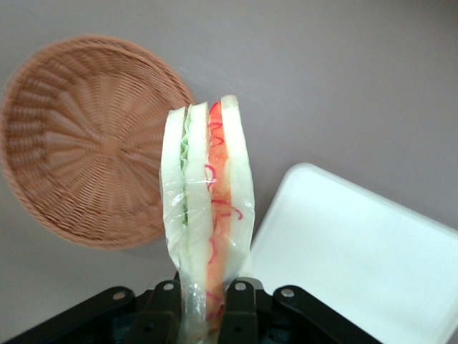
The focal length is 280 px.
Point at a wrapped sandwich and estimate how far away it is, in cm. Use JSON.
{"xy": [206, 215], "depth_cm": 13.3}
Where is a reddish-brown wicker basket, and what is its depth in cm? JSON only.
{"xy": [79, 136], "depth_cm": 41.8}
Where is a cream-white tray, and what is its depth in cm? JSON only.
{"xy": [358, 251], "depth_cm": 45.8}
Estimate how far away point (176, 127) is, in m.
0.157
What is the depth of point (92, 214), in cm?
43.4
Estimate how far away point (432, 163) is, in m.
0.434
